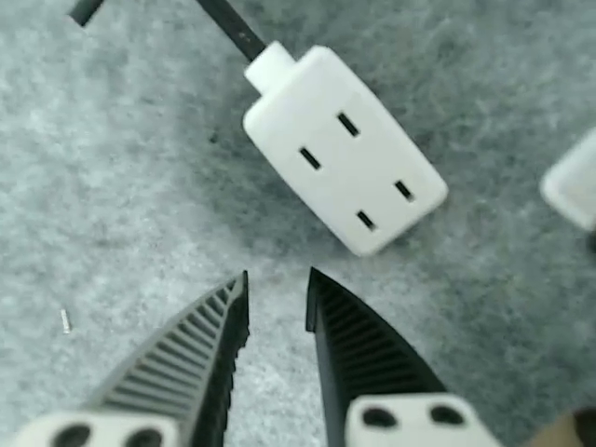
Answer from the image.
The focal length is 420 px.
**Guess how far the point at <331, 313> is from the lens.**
10.5 cm

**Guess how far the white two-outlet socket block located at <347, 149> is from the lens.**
9.0 cm

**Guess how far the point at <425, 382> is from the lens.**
8.6 cm

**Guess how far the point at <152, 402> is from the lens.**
7.8 cm

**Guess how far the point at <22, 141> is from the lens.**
11.3 cm

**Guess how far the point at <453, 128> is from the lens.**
10.3 cm

